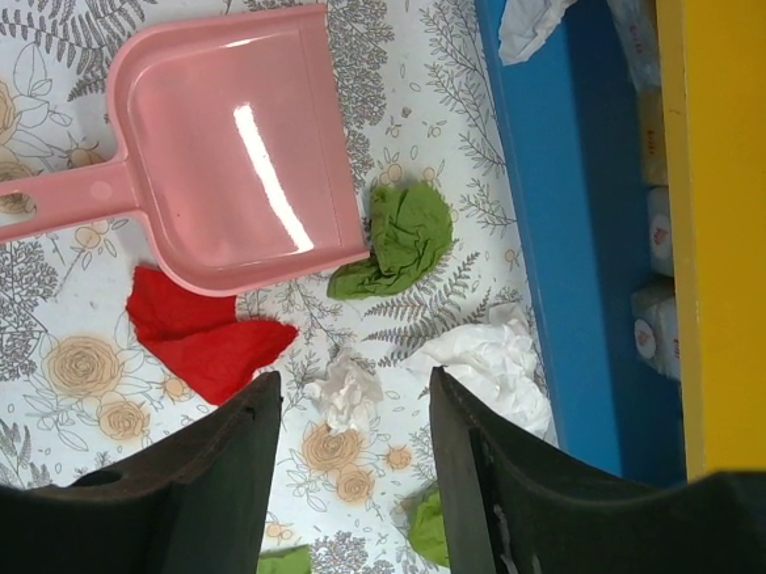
If you number the objects in this photo along a horizontal line so that the dustpan handle gets a smaller number than the pink dustpan, do you start counting from the right or left?
left

To stop the dustpan handle from being pushed sideways into the pink dustpan, which side of the dustpan handle should a stopper go on, right or left, as the camera sees it?
right

